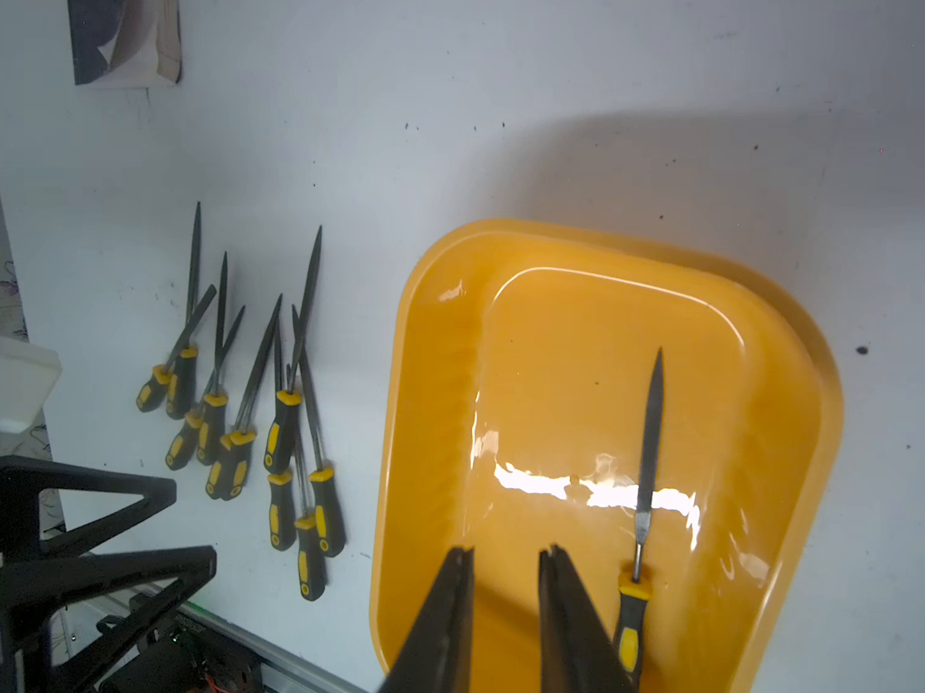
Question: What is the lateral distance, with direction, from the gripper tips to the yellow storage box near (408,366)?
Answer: left 4.3 cm

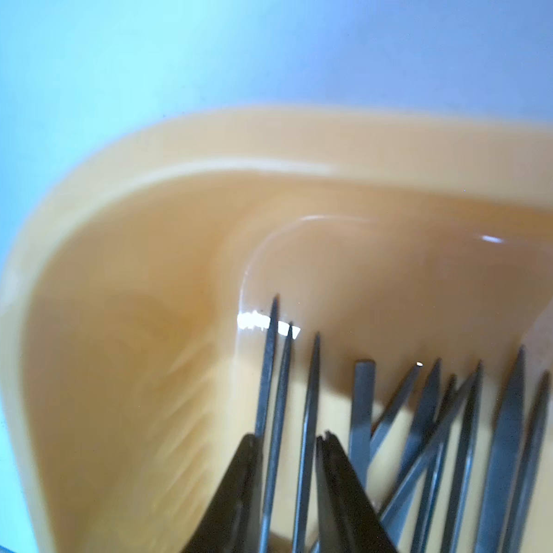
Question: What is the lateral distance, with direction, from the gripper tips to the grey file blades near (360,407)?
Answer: right 2.6 cm

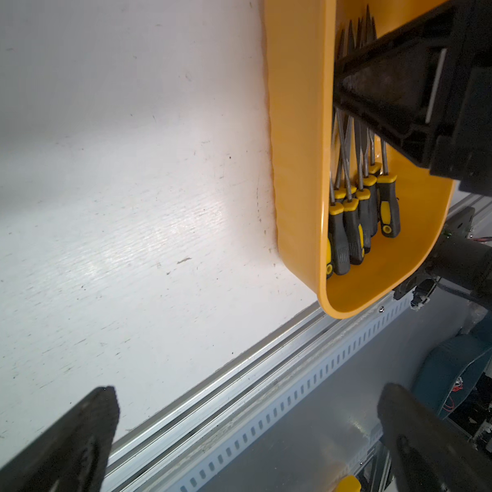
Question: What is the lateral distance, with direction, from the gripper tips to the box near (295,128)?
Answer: right 2.7 cm

